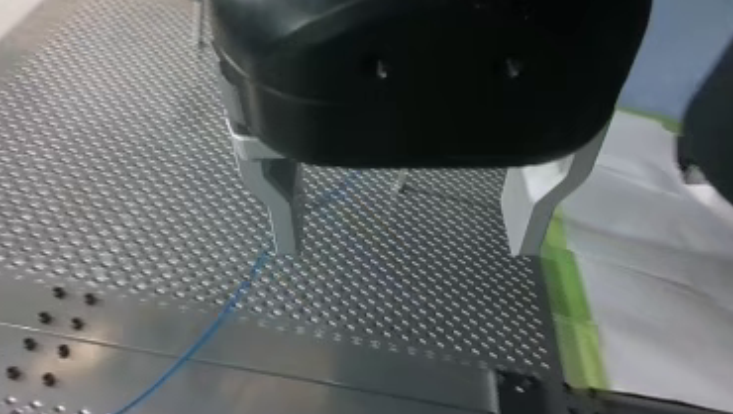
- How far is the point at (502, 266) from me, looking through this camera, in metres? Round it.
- 0.75 metres
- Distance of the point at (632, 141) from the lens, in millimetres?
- 1083 millimetres
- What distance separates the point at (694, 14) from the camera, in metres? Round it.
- 1.32 metres
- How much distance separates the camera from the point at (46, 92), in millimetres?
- 794 millimetres
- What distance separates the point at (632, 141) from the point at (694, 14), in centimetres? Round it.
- 44 centimetres
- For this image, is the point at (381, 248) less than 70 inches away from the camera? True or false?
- True
